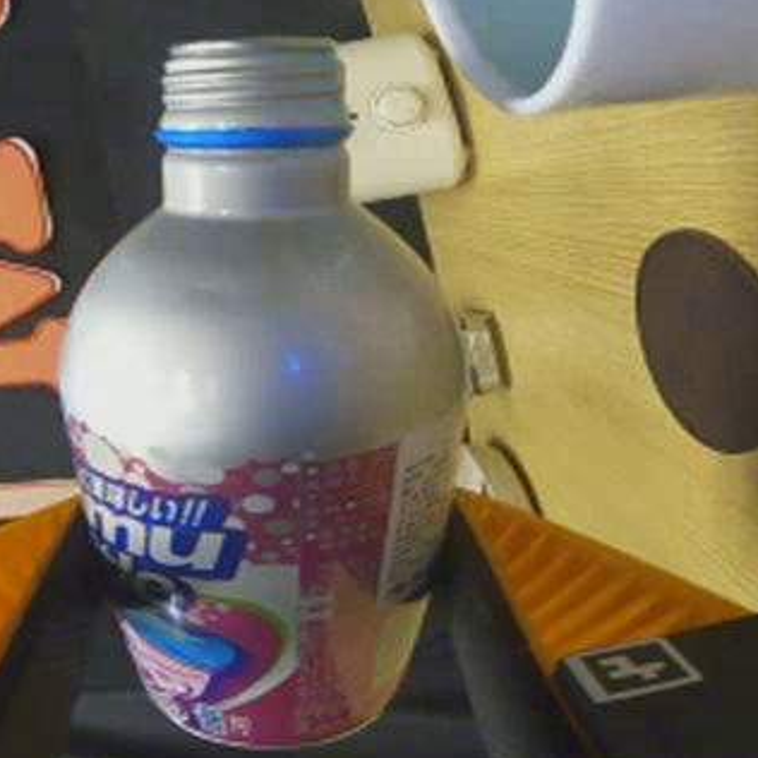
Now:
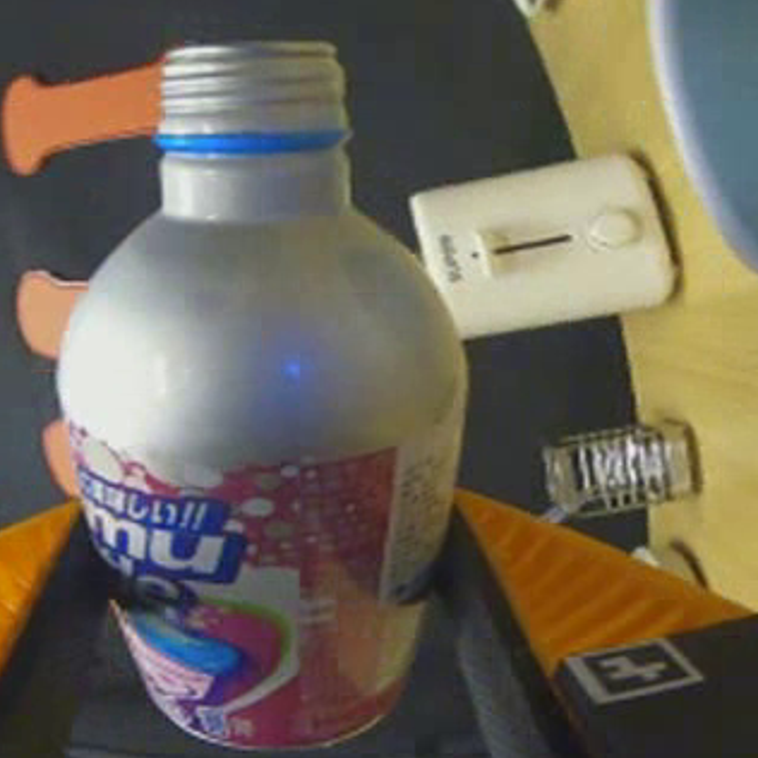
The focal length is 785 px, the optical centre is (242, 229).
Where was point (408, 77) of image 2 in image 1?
out of view
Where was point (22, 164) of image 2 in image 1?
out of view
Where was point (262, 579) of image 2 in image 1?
moved
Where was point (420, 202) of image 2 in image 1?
hidden
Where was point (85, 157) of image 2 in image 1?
out of view
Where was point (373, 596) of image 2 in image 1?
on the gripper
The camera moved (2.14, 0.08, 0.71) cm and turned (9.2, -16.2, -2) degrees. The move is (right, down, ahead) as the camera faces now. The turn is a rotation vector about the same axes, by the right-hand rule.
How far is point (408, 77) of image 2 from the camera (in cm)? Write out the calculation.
Match in image 1: out of view, so can't triangulate
Depth by eye: about 77.6 cm
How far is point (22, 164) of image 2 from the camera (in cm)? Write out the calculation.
Match in image 1: out of view, so can't triangulate
Depth by eye: about 90.1 cm
